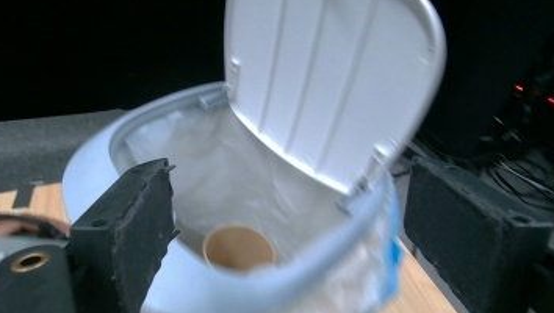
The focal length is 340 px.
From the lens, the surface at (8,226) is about 29.8 cm away.
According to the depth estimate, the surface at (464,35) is 135.9 cm from the camera.
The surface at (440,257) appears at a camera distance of 8.6 cm.
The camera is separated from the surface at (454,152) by 161.5 cm.
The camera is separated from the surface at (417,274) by 47.5 cm.
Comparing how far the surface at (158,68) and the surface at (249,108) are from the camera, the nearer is the surface at (249,108).
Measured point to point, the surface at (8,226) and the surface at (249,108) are 24.6 cm apart.
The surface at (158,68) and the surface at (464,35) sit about 123.8 cm from each other.
